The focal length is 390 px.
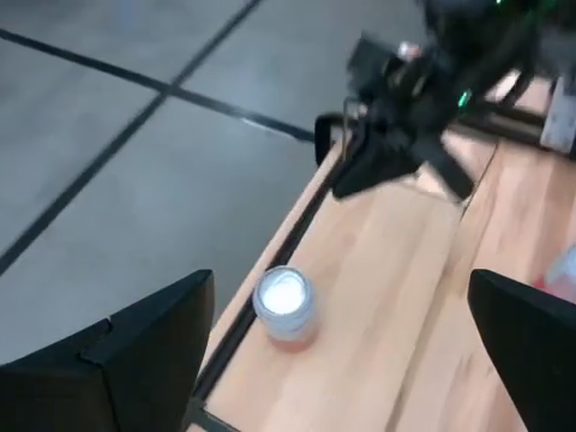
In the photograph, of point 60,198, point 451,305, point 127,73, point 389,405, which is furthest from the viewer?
point 127,73

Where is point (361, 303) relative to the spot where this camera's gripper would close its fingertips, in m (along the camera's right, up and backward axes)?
(0.080, -0.092, -0.390)

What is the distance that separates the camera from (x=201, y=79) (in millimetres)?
2078

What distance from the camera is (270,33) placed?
2.269 m

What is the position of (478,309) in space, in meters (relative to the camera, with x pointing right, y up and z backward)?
(0.051, -0.025, -0.100)

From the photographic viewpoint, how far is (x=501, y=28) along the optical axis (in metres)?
0.277

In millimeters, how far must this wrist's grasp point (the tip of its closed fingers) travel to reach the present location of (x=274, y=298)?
285

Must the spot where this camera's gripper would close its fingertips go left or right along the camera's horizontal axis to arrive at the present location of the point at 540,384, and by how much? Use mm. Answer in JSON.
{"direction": "right", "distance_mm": 37}

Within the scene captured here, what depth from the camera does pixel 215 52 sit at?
7.229 feet

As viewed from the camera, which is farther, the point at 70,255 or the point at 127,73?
the point at 127,73

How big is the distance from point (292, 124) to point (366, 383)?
5.061 ft

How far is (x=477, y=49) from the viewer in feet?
0.975

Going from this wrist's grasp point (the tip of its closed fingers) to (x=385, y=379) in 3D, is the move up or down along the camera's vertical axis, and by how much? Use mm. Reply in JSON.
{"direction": "down", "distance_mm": 171}

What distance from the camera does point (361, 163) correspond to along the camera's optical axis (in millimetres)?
352

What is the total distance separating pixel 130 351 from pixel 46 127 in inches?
90.93

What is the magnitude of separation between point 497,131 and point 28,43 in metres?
2.710

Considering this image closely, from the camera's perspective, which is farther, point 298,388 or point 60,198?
point 60,198

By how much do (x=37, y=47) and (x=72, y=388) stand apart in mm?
2892

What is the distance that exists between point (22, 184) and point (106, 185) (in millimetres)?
399

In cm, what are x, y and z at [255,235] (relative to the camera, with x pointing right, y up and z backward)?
(-13.0, -7.9, -155.9)

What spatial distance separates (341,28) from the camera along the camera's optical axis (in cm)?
224.1

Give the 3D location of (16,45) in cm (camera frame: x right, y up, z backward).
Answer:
(-162.3, 102.3, -239.7)

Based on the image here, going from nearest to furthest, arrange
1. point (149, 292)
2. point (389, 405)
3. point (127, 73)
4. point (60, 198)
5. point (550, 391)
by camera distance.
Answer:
point (550, 391)
point (389, 405)
point (149, 292)
point (60, 198)
point (127, 73)

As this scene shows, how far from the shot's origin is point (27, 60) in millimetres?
2309

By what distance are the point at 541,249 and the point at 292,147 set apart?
1.334 meters

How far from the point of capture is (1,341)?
1424mm

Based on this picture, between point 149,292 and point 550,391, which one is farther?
point 149,292
